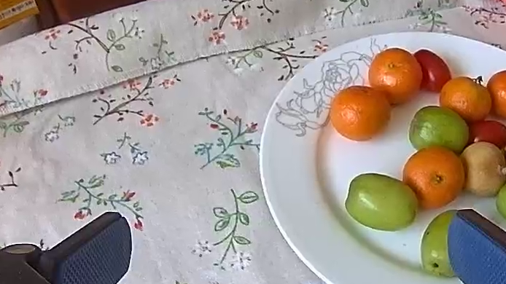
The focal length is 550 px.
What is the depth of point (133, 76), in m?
0.350
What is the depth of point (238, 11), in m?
0.356
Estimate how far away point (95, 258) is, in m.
0.115
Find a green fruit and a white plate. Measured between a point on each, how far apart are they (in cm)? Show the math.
Green fruit: at (381, 203), depth ≈ 25.4 cm
White plate: at (308, 164), depth ≈ 29.1 cm
Difference in the image plane ≈ 3.7 cm
Depth difference = 29.1 − 25.4 = 3.7 cm
Straight-line distance = √(difference in the image plane² + depth difference²) = √(3.7² + 3.7²) = 5.2 cm
